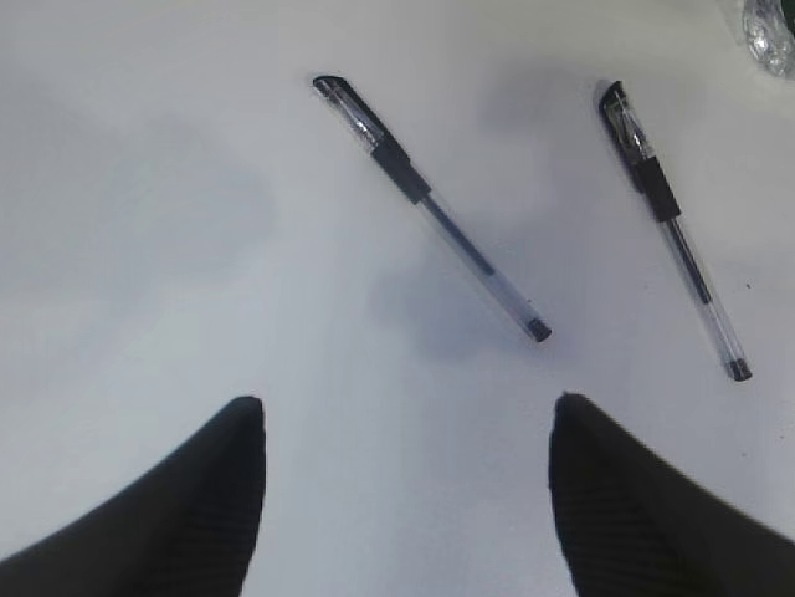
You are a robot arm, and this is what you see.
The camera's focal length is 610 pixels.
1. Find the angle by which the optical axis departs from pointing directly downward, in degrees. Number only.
10
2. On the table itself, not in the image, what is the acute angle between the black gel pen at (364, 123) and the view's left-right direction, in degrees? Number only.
49
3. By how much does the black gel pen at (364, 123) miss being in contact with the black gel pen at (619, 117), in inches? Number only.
2.8
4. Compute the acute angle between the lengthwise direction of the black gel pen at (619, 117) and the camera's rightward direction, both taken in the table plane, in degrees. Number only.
63
